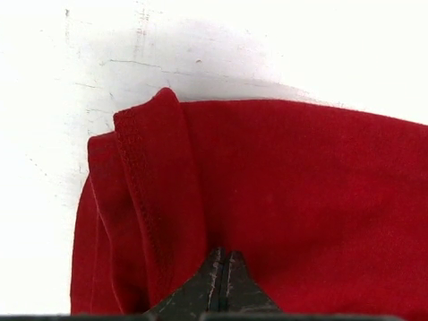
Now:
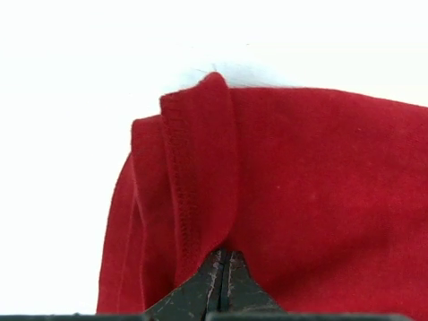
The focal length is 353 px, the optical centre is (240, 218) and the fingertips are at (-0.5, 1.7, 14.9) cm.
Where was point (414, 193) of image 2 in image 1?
[361, 192]
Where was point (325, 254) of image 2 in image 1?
[284, 252]
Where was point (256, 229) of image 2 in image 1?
[217, 232]
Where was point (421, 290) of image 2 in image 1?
[376, 282]
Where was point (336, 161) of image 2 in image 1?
[287, 166]
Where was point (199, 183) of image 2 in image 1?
[159, 195]
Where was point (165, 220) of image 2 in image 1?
[130, 232]
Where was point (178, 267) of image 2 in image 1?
[151, 277]
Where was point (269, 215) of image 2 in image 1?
[225, 221]
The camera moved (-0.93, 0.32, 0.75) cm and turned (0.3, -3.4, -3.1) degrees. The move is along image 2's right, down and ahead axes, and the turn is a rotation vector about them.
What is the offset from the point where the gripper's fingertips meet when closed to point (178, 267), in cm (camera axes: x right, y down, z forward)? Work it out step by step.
Same point in image 1: (151, 277)
Lens distortion: small
Without the rotation = (151, 277) rotated by (-0.3, 3.4, 3.1) degrees = (170, 274)
Shift in x = 170 - 178 = -8 px, too small to triangulate
Depth by eye ≈ 14.1 cm
Right of the camera = (x - centre x) · depth / focal length = (178 - 240) · 14.1 / 353 = -2.5 cm
Down from the camera = (y - centre y) · depth / focal length = (267 - 218) · 14.1 / 353 = 2.0 cm
From the fingertips = (right, down, depth) - fingertips = (-2.5, 2.0, 14.1) - (-0.5, 1.7, 14.9) = (-2.0, 0.3, -0.8) cm
Would closing now pinch that exact spot? yes
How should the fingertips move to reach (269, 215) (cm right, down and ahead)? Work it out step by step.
Same point in image 1: (225, 221)
Lens distortion: small
Without the rotation = (225, 221) rotated by (-0.3, 3.4, 3.1) degrees = (246, 223)
Shift in x = 246 - 269 = -23 px
Pixels from centre = 246 - 240 = 6 px
Depth = (focal length · move right - pixels from centre · move ahead) / shift = (353 · (-0.93) - 6 · 0.75) / (-23) = (-328.29 - 4.5) / (-23) = -332.79 / (-23) = 14.5 cm
Right of the camera = (x - centre x) · depth / focal length = (269 - 240) · 14.5 / 353 = 1.2 cm
Down from the camera = (y - centre y) · depth / focal length = (215 - 218) · 14.5 / 353 = -0.1 cm
From the fingertips = (right, down, depth) - fingertips = (1.2, -0.1, 14.5) - (-0.5, 1.7, 14.9) = (1.7, -1.8, -0.4) cm
Would closing now pinch that exact spot? maybe
